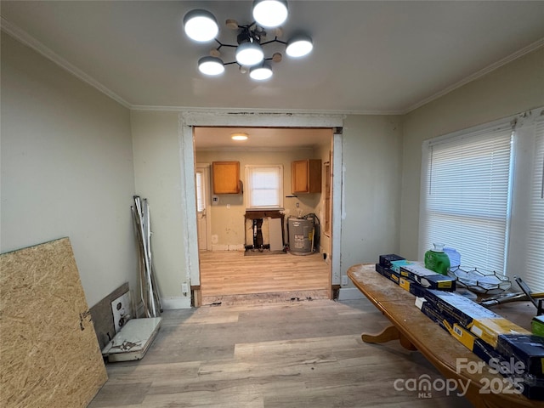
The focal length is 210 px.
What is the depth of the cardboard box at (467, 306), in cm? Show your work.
Edge pixels: (423, 293), (502, 317)
Physical size ≈ 41.0 cm
Size in pixels = √((502 - 423)² + (317 - 293)²) = 83 px
Depth = focal length × physical size / size in pixels = 210 × 41.0 / 83 = 103.7 cm
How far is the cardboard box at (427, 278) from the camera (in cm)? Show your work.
Edge pixels: (400, 266), (455, 289)
Physical size ≈ 37.8 cm
Size in pixels = √((455 - 400)² + (289 - 266)²) = 60 px
Depth = focal length × physical size / size in pixels = 210 × 37.8 / 60 = 132.3 cm
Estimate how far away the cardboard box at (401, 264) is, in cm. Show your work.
Edge pixels: (390, 267), (412, 263)
Physical size ≈ 17.4 cm
Size in pixels = √((412 - 390)² + (267 - 263)²) = 22 px
Depth = focal length × physical size / size in pixels = 210 × 17.4 / 22 = 166.1 cm
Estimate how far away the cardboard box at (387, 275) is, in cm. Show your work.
Edge pixels: (375, 265), (399, 280)
Physical size ≈ 21.6 cm
Size in pixels = √((399 - 375)² + (280 - 265)²) = 28 px
Depth = focal length × physical size / size in pixels = 210 × 21.6 / 28 = 162.0 cm
